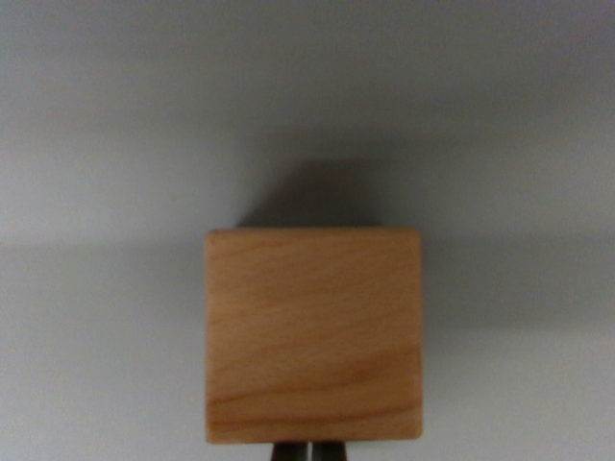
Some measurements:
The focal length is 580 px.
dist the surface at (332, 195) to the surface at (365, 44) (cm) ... 4.0
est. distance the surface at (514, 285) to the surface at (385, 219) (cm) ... 3.8
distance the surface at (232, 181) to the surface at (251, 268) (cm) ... 4.3
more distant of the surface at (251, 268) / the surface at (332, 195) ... surface at (332, 195)
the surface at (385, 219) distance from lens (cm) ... 15.7
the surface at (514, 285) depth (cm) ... 15.7
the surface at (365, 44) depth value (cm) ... 15.5
